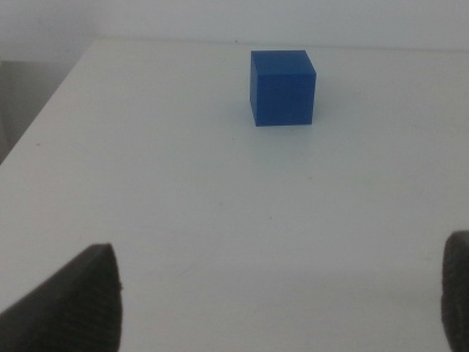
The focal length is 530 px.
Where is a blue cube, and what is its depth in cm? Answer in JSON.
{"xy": [283, 72], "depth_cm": 44.5}
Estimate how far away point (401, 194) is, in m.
0.397
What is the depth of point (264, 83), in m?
0.446
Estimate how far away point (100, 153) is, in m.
0.436
